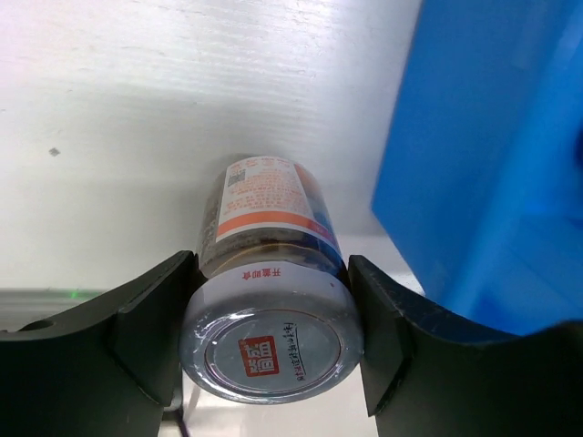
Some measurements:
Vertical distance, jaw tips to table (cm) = 8
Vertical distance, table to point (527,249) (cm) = 4
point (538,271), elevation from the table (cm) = 6
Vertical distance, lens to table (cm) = 20
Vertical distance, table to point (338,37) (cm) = 0
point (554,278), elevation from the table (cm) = 7
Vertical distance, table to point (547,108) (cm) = 11
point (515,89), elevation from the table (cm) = 10
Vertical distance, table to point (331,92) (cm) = 0
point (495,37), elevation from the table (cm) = 8
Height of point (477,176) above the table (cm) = 10
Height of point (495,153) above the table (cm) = 10
